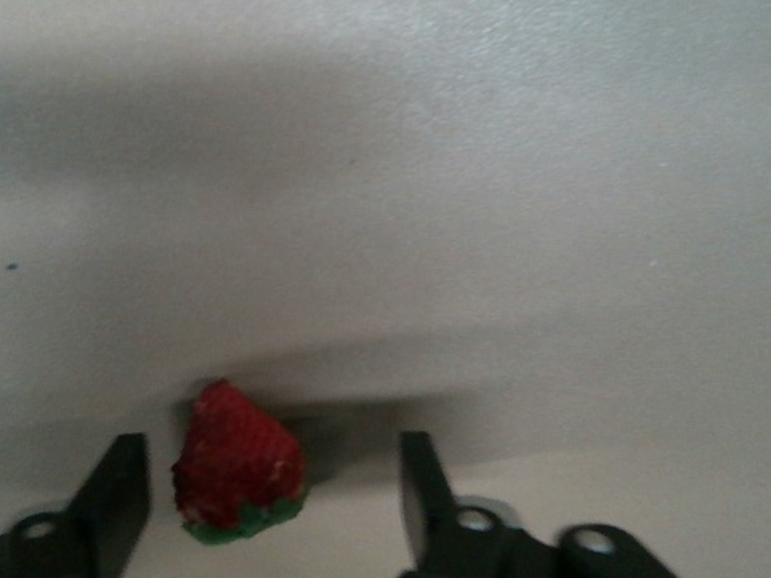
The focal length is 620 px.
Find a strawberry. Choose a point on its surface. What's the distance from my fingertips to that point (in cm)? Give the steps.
Where the fingertips would meet: pixel (274, 458), depth ≈ 16.4 cm
Strawberry: pixel (238, 474), depth ≈ 14.1 cm
Ahead = object depth - fingertip depth = 14.1 - 16.4 = -2.3 cm
Right of the fingertips ≈ -0.7 cm
Down from the fingertips ≈ -0.5 cm
Distance = sqrt(ahead^2 + right^2 + down^2) = sqrt((-2.3)^2 + (-0.7)^2 + (-0.5)^2) = 2.5 cm
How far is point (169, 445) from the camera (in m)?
0.167
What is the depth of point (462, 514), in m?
0.114
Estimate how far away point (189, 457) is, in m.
0.147
